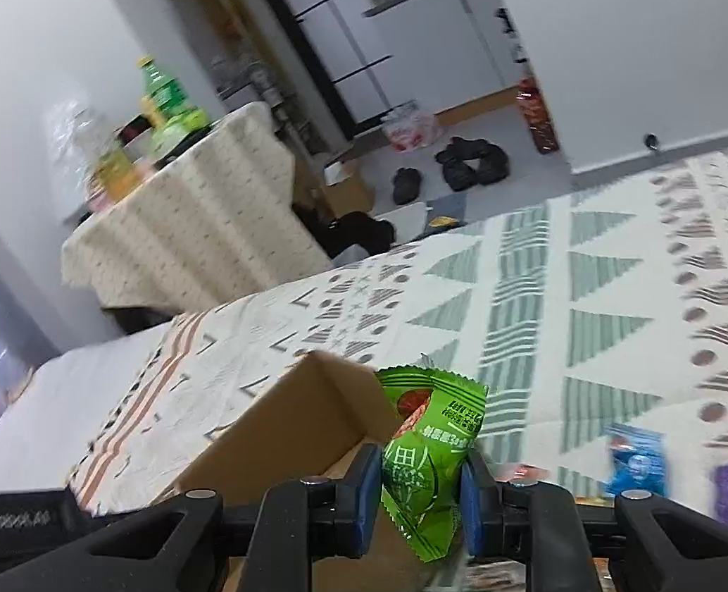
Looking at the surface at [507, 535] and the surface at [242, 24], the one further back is the surface at [242, 24].
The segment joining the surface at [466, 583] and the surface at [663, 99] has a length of 142.9 cm.
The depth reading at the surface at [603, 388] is 33.5 cm.
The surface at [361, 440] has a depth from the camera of 42.3 cm.
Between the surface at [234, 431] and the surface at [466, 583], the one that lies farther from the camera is the surface at [234, 431].
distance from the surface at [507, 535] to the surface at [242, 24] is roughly 354.3 cm
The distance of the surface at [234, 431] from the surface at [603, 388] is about 26.3 cm.
